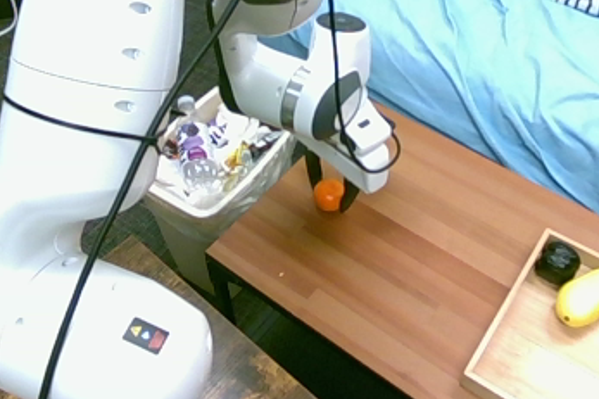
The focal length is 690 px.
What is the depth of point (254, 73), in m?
0.88
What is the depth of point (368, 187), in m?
1.02
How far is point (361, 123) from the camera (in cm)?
98.7
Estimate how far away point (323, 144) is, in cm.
106.6
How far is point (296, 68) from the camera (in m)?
0.89
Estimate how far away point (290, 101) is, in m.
0.88
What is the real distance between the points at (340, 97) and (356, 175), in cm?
19.9
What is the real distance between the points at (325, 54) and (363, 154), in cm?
17.2
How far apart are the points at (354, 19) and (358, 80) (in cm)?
8.8
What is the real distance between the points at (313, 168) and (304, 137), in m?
0.06
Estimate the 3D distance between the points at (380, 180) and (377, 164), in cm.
3.4
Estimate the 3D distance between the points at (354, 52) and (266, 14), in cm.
23.6
